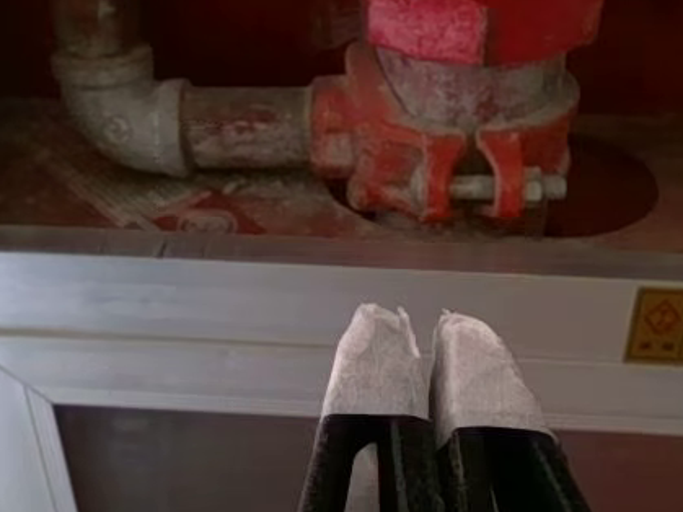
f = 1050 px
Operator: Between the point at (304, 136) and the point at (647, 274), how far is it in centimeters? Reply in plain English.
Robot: Around 15.5 cm.
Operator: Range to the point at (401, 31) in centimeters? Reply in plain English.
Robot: Roughly 40.8 cm from the viewpoint.
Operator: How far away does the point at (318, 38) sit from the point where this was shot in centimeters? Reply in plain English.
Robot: Close to 51.0 cm.
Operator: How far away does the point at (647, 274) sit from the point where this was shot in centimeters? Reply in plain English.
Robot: It's about 39.6 cm away.
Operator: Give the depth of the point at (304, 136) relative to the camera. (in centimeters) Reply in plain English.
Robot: 46.0 cm from the camera.
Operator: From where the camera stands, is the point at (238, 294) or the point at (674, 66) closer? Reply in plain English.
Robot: It looks like the point at (238, 294) is nearer.
